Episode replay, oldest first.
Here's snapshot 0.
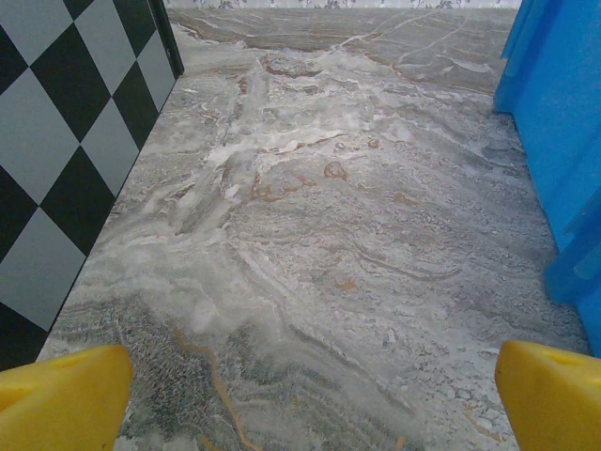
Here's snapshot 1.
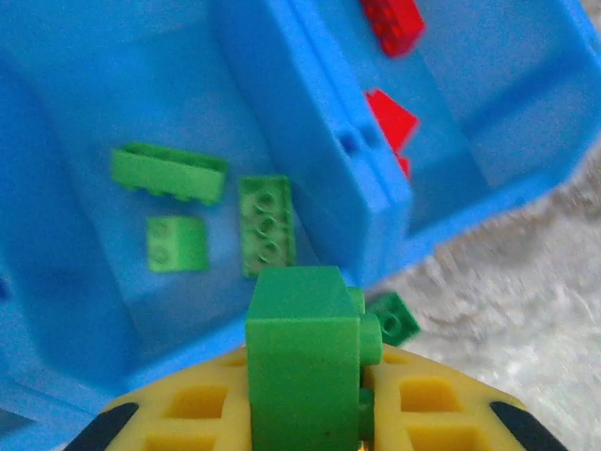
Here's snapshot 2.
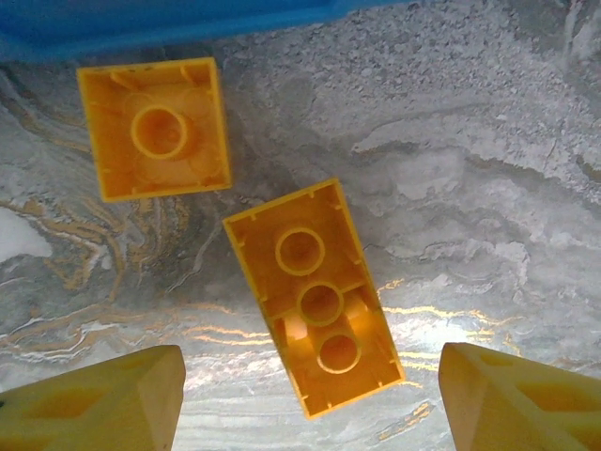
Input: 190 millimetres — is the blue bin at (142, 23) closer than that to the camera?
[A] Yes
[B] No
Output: A
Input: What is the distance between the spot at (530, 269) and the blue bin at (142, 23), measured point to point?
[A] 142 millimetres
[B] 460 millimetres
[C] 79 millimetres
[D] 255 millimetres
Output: A
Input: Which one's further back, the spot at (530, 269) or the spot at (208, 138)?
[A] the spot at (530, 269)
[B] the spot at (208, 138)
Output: A
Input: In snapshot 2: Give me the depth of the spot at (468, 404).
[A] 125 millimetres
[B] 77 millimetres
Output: B
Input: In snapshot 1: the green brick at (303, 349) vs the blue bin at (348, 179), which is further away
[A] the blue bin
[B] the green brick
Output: A
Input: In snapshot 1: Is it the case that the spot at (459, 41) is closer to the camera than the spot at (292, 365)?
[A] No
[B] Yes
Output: A
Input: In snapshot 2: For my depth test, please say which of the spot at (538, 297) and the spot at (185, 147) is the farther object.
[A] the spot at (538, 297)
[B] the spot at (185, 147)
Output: A
